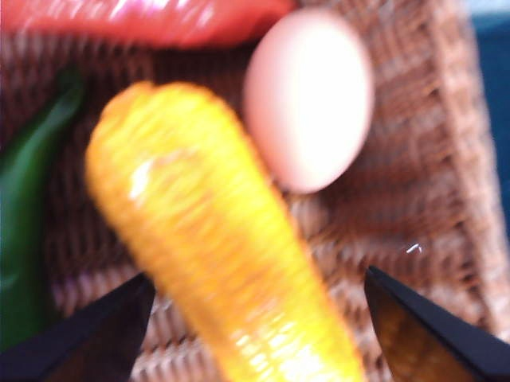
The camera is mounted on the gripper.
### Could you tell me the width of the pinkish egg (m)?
0.047

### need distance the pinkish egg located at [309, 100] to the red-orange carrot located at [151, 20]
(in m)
0.057

